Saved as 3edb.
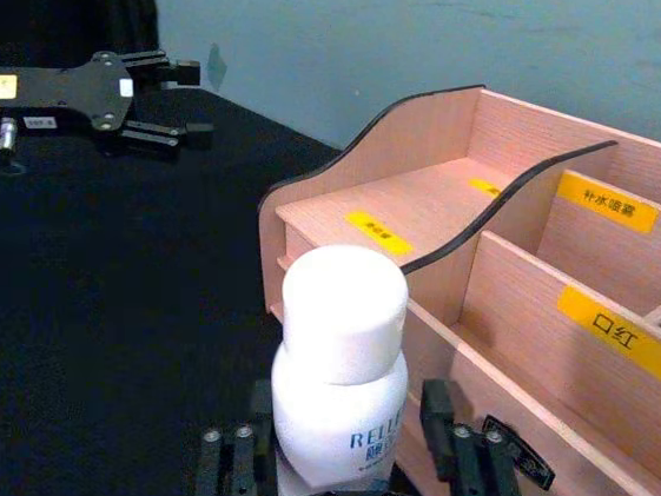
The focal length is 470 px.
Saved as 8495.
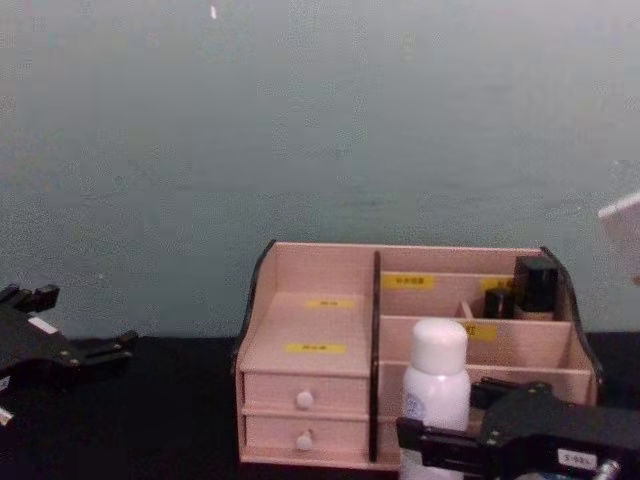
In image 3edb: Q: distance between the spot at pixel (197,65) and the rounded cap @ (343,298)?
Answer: Roughly 30.9 cm
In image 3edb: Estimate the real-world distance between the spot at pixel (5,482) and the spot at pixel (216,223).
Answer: Roughly 25.9 cm
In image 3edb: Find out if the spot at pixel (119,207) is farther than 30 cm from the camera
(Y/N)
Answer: Y
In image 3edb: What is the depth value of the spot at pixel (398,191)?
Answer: Roughly 31.5 cm
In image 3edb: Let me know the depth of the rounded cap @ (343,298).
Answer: Roughly 12.3 cm
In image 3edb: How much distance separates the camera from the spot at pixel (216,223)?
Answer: Roughly 43.9 cm
